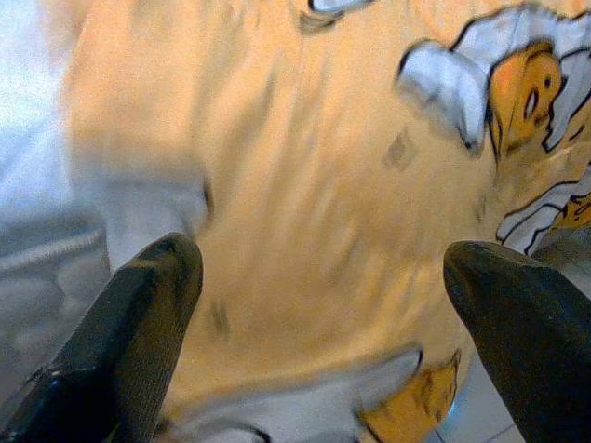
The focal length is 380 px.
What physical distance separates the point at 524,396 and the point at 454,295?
3.1cm

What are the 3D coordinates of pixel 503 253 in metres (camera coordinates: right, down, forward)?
(0.048, 0.007, 0.087)

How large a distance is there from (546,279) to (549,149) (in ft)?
1.545

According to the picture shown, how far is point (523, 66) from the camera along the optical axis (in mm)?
357

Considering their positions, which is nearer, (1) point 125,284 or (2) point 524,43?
(1) point 125,284

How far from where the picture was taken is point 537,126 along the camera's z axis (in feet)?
1.330

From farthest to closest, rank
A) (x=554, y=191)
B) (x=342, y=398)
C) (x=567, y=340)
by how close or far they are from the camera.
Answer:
(x=554, y=191), (x=342, y=398), (x=567, y=340)

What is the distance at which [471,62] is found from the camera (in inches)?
12.76

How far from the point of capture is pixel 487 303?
3.35 inches

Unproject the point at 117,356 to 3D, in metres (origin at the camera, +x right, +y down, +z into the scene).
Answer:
(-0.028, 0.022, 0.060)

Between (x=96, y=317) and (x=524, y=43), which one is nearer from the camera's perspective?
(x=96, y=317)

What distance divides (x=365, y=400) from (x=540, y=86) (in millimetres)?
356

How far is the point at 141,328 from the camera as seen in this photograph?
66 mm

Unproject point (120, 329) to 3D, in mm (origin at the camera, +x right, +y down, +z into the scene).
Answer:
(-29, 18, 63)

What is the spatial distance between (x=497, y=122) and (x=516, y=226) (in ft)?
0.798

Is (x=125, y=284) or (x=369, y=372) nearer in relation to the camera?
(x=125, y=284)

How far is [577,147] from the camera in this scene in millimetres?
493

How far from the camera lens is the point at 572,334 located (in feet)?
0.204

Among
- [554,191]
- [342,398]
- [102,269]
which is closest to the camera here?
[102,269]

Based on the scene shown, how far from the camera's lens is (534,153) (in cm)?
44.0

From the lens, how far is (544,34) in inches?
14.53

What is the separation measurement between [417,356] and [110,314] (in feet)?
1.166
